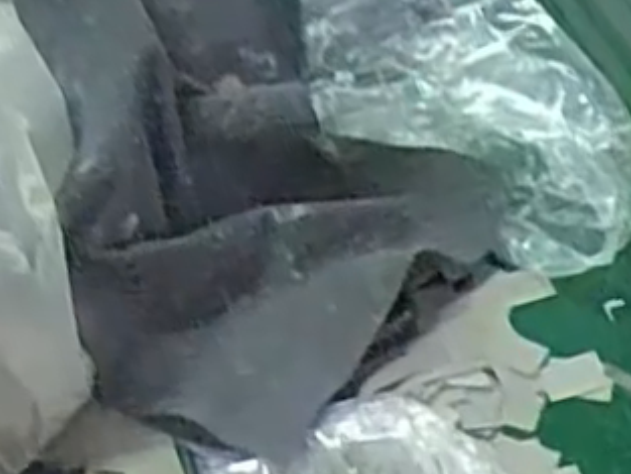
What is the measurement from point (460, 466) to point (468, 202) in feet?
0.624

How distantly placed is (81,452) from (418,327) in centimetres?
18.1

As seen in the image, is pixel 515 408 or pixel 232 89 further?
pixel 232 89

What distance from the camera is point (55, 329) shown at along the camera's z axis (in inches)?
21.81

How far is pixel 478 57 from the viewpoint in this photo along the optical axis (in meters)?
0.720

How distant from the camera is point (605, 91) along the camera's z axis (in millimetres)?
684

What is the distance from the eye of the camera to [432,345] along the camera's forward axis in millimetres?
623

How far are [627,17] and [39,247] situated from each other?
63.0cm

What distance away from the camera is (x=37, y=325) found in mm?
550

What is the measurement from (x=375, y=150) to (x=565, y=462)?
0.738 feet

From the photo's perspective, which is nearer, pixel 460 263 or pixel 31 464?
pixel 31 464

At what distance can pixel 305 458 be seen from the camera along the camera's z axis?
0.562 m

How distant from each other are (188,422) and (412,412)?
0.355 feet

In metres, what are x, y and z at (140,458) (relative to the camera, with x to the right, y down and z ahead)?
(-0.082, 0.104, 0.578)

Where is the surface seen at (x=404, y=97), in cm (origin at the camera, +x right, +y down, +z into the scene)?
(5.0, -7.8, 70.9)

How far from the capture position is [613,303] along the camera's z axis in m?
0.630

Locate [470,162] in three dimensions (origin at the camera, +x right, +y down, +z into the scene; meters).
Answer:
(0.086, -0.041, 0.695)

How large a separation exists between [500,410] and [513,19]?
0.241 meters

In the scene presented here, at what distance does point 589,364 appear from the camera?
61.1cm

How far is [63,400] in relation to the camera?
1.919ft

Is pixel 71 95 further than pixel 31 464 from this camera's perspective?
Yes
